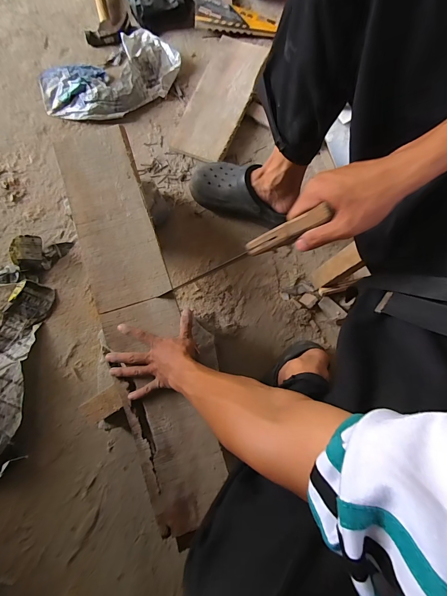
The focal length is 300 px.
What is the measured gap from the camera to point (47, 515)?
2.110ft

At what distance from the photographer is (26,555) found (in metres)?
0.636

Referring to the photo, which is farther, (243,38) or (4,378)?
(243,38)

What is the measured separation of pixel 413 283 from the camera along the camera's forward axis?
0.347 meters

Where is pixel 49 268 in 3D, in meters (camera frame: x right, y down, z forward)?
(-0.419, -0.070, 0.718)

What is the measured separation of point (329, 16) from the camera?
329mm

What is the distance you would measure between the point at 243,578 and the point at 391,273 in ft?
1.124

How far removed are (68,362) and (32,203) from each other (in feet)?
1.329

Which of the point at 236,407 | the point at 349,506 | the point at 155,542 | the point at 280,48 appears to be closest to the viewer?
the point at 349,506

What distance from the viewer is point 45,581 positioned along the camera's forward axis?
63.4 centimetres

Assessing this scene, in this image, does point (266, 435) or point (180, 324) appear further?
point (180, 324)

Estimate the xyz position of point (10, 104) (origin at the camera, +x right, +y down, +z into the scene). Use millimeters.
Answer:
(-559, -508, 779)

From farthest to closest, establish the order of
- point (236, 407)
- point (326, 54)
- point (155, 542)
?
point (155, 542), point (326, 54), point (236, 407)

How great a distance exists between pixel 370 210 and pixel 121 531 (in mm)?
768

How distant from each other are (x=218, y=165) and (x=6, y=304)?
591 millimetres

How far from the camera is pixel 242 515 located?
24.5cm

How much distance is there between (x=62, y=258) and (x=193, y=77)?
593 millimetres

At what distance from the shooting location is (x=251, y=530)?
0.762ft

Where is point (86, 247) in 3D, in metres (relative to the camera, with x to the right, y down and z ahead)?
(-0.262, -0.096, 0.573)

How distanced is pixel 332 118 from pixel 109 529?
890 millimetres

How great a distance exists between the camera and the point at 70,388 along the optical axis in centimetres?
69.4

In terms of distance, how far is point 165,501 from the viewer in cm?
53.8

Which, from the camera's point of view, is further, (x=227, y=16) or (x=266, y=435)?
(x=227, y=16)
